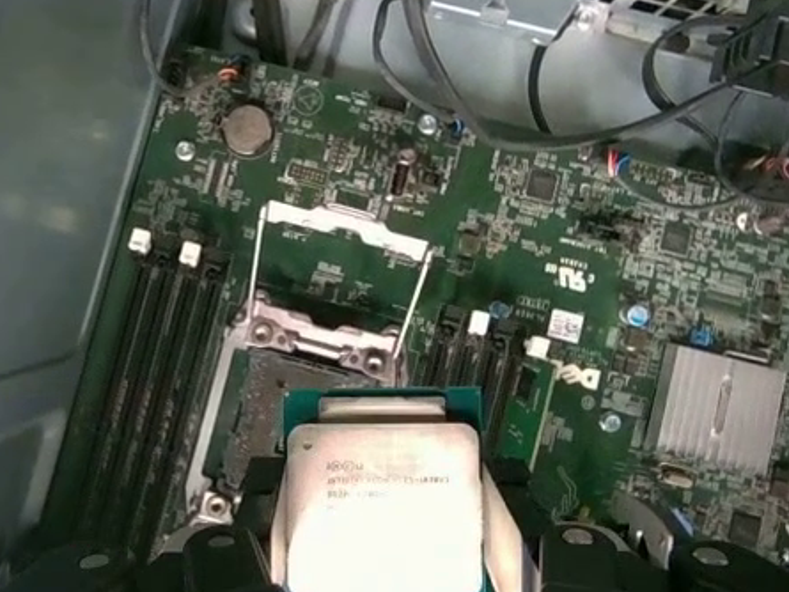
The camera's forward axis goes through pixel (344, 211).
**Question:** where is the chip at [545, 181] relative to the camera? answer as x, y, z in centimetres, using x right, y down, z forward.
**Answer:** (8.2, -1.2, 28.8)

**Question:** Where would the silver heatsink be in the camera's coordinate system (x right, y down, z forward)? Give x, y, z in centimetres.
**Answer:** (14.5, 7.5, 27.2)

